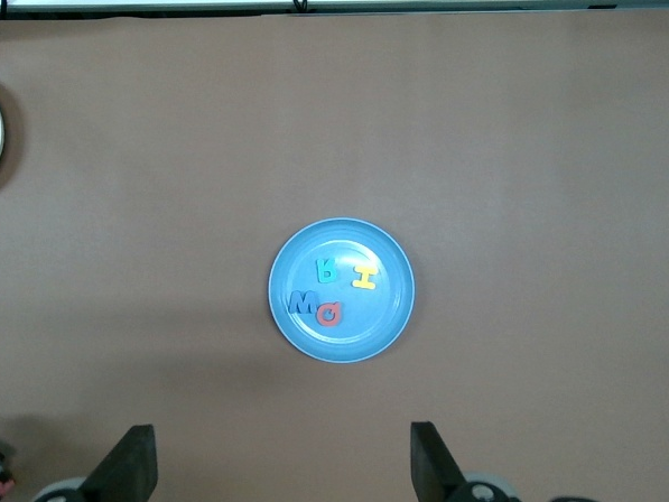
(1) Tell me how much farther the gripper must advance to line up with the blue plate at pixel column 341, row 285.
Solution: ~44.5 cm
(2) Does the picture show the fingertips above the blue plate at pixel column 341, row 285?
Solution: No
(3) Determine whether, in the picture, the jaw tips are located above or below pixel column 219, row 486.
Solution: Above
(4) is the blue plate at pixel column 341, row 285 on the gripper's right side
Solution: Yes
